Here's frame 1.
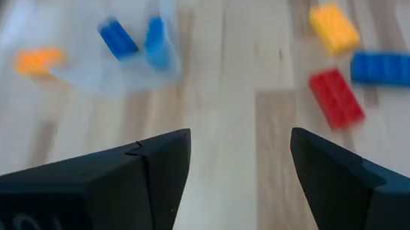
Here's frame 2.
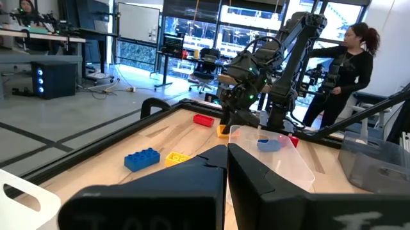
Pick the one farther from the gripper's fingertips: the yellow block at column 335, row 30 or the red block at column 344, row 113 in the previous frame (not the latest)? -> the yellow block
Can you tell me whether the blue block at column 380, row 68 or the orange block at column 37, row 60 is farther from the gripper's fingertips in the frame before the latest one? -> the orange block
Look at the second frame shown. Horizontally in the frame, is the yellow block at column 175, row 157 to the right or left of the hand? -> left
